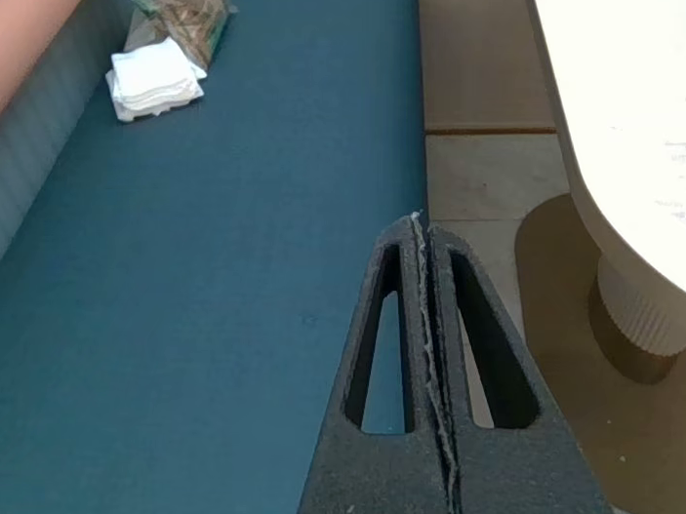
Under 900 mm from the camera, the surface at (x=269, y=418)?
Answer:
yes
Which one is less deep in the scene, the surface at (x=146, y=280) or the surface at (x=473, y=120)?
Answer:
surface at (x=146, y=280)
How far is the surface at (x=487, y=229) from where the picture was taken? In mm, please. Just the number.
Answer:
1447
